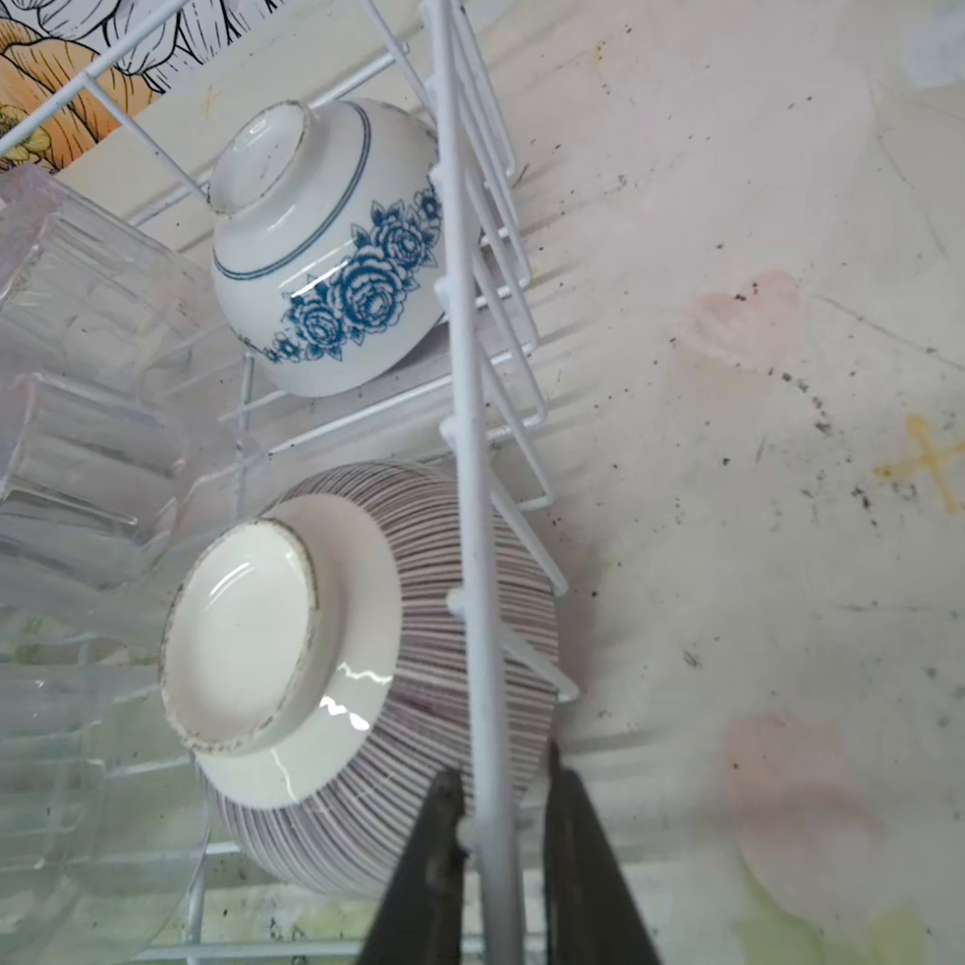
For a narrow frame that holds only half the photo, left or right, which half should go in so the blue-and-white floral bowl at pixel x=329, y=238 is excluded? Answer: right
To fix the centring error on the ribbed bowl at pixel x=329, y=840, should the camera be rotated left or right? Answer: left
To get the blue-and-white floral bowl at pixel x=329, y=238 out of the picture by the longest sideways route, do I slide it right or left? Answer: right
